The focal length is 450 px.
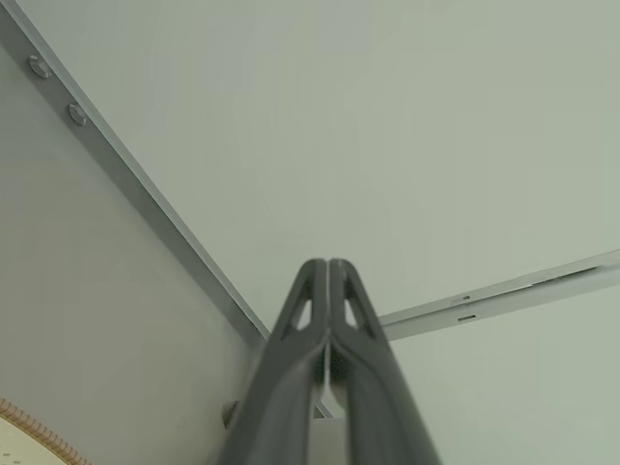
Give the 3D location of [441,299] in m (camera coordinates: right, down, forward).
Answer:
(0.246, 0.128, 0.826)

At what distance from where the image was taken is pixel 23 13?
57.3 cm

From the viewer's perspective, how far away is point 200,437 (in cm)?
72.9

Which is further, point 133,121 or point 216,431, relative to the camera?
point 216,431

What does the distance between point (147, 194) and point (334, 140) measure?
1.076 ft

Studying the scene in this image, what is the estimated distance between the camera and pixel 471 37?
561mm

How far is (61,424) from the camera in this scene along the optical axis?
51.4 cm

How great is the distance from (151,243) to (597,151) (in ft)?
2.368

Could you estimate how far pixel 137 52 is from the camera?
1.948ft

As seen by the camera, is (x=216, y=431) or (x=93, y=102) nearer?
(x=93, y=102)

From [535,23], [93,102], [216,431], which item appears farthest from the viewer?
[216,431]

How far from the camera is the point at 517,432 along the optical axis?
1036 millimetres

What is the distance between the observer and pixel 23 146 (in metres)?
0.610

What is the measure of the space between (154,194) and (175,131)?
0.120m

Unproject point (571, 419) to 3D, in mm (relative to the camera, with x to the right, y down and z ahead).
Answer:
(604, 432, 991)

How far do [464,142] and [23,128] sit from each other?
621 millimetres

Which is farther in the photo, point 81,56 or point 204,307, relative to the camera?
point 204,307

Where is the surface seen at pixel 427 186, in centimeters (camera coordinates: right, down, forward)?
(18.2, -7.0, 68.9)

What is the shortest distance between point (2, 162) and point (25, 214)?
73 mm

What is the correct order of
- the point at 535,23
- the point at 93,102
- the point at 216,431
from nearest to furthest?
the point at 535,23 → the point at 93,102 → the point at 216,431

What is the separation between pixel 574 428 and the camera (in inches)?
39.77

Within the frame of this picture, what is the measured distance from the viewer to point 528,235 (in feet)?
2.395

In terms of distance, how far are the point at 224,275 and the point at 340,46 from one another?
1.469 ft
